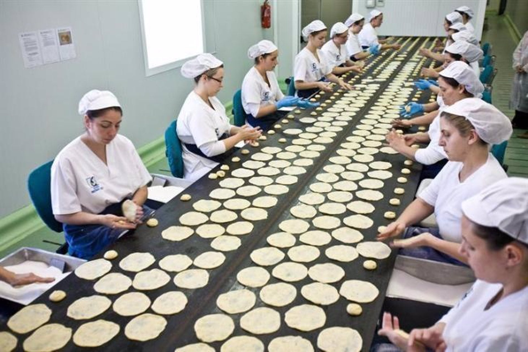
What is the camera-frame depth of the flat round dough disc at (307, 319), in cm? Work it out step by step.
Edges: (285, 322), (325, 312)
Physical size across the view ≈ 13.3 cm
Size in pixels = √((325 - 285)² + (322 - 312)²) = 41 px
Focal length ≈ 420 px
Distance = focal length · physical size / size in pixels = 420 · 13.3 / 41 = 136.2 cm
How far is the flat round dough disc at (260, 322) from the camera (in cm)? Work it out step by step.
Edges: (239, 322), (280, 319)
Physical size across the view ≈ 13.2 cm
Size in pixels = √((280 - 239)² + (322 - 319)²) = 41 px
Distance = focal length · physical size / size in pixels = 420 · 13.2 / 41 = 135.2 cm
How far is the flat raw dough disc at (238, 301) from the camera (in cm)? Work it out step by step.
Edges: (216, 304), (256, 297)
Physical size across the view ≈ 13.8 cm
Size in pixels = √((256 - 216)² + (304 - 297)²) = 41 px
Distance = focal length · physical size / size in pixels = 420 · 13.8 / 41 = 141.4 cm
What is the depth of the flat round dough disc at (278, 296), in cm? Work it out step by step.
Edges: (259, 297), (296, 290)
Physical size across the view ≈ 13.3 cm
Size in pixels = √((296 - 259)² + (297 - 290)²) = 38 px
Distance = focal length · physical size / size in pixels = 420 · 13.3 / 38 = 147.0 cm
